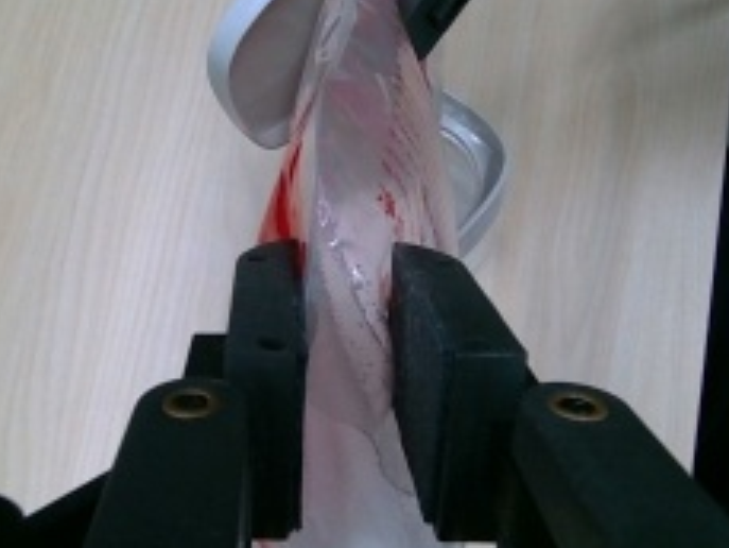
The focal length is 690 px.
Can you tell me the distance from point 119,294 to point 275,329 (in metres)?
0.348

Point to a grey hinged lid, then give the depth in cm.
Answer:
[268, 43], 25.2 cm

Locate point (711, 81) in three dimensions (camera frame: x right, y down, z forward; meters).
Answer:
(0.188, -0.105, 0.400)

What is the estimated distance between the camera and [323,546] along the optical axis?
0.362 ft

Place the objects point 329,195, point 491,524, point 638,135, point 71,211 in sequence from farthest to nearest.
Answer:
1. point 71,211
2. point 638,135
3. point 329,195
4. point 491,524

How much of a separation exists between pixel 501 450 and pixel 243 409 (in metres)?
0.032

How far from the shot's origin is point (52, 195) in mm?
429

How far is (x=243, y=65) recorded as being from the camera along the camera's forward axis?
9.70 inches

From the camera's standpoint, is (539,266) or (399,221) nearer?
(399,221)

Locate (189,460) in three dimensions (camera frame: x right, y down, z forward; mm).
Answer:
(-17, 18, 65)

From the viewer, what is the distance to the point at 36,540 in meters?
0.061

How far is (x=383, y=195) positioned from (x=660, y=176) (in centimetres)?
31.2

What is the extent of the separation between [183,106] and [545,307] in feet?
0.825

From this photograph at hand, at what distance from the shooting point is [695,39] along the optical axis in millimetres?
407

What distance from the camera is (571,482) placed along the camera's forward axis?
66mm

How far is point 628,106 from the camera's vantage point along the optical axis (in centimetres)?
40.1

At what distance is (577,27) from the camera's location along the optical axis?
0.417 meters

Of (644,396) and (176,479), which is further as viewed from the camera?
(644,396)
